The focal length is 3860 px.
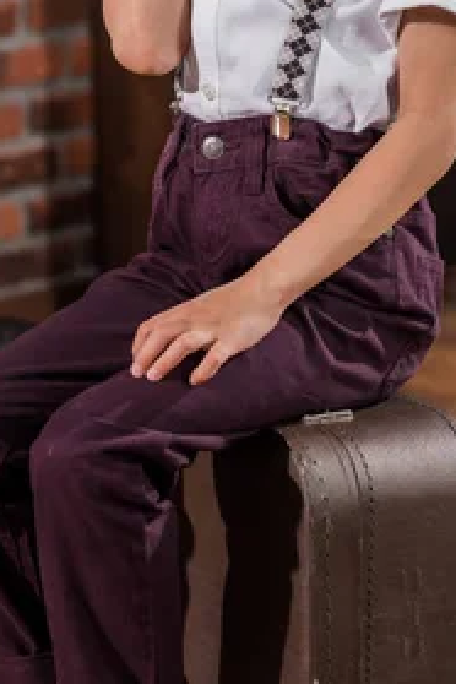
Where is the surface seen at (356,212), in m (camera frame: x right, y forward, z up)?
(0.09, 2.73, 0.09)

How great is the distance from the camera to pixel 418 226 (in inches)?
115

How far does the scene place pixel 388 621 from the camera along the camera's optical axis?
2.81 meters

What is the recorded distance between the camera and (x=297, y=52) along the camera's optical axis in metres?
2.79

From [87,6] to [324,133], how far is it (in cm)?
317

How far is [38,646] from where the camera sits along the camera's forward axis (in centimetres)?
286

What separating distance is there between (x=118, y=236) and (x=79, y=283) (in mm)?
123

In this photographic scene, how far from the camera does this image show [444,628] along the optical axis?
2851 mm

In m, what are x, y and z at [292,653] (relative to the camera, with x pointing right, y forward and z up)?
(0.05, 2.78, -0.22)

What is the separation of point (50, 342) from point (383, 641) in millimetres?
337

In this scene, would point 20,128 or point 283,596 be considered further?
point 20,128

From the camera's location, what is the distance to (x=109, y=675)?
2.72m

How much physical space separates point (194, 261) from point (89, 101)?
10.2 feet

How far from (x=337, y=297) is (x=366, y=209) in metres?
0.11

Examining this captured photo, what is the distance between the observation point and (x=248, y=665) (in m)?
2.85

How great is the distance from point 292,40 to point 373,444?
0.98 feet

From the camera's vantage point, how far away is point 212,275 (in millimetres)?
2847

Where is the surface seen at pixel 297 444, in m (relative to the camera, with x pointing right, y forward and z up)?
(0.05, 2.75, -0.07)

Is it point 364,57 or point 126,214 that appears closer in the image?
point 364,57

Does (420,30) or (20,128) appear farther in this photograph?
(20,128)

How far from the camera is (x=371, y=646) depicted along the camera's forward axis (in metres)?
2.80
